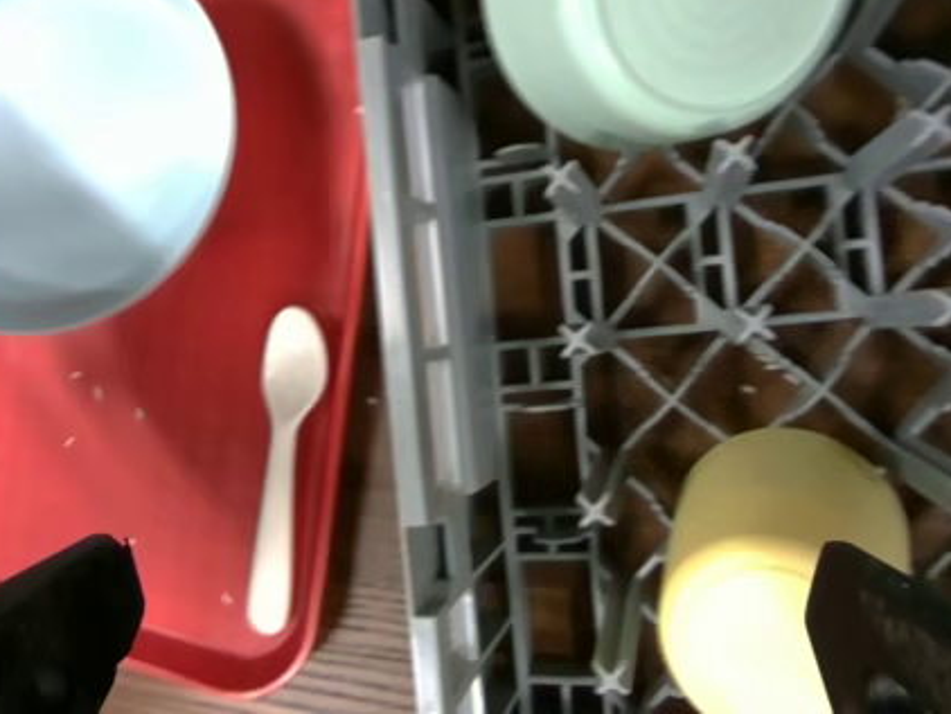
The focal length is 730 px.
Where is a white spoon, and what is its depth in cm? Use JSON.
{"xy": [296, 354], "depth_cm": 34.6}
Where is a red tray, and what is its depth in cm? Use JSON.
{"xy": [50, 440], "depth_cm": 39.7}
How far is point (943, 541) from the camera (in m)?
0.268
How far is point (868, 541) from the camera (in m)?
0.193
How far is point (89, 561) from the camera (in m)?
0.084
